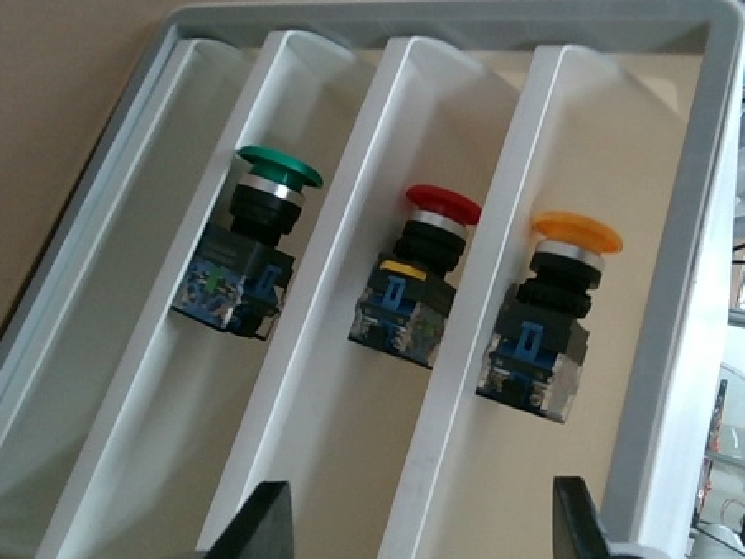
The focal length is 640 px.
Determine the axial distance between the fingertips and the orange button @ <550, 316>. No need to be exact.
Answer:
0.08 m
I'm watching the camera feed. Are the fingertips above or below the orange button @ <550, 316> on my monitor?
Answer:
below
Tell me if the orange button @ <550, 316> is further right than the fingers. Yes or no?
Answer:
yes
